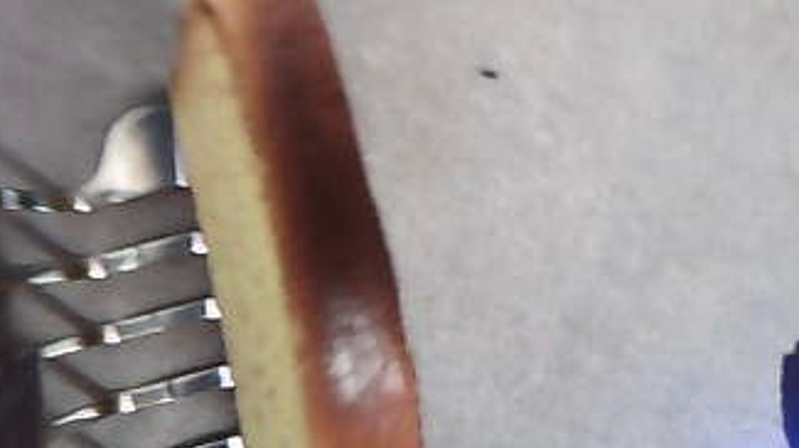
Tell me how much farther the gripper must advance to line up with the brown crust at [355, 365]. 38 millimetres or so.
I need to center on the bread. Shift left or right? Looks like left.
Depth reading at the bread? Around 174 millimetres.
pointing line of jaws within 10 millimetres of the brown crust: no
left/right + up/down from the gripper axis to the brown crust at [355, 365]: Shift 9 millimetres to the left and 20 millimetres down.
